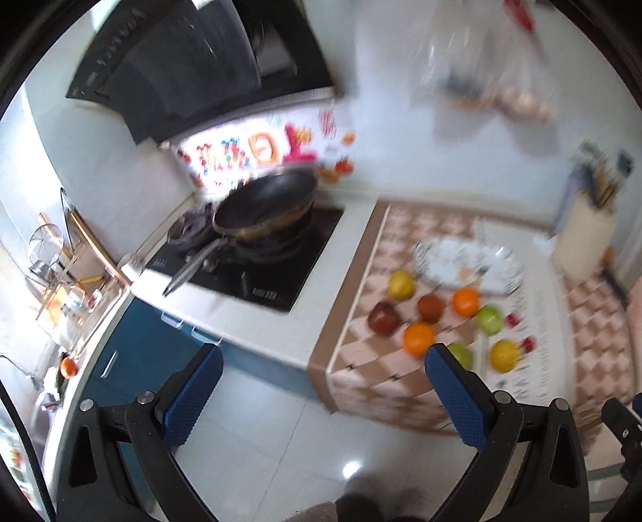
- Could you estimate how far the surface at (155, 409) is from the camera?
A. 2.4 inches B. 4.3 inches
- A. 2.4 inches
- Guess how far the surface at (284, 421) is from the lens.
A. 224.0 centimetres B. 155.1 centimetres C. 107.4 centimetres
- C. 107.4 centimetres
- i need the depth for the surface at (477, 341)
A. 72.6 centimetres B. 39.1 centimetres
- B. 39.1 centimetres
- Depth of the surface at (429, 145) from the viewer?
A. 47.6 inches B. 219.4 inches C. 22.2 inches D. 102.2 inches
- C. 22.2 inches
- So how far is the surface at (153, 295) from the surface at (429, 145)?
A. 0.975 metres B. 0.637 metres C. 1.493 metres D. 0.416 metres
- A. 0.975 metres
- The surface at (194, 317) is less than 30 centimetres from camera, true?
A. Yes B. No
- B. No
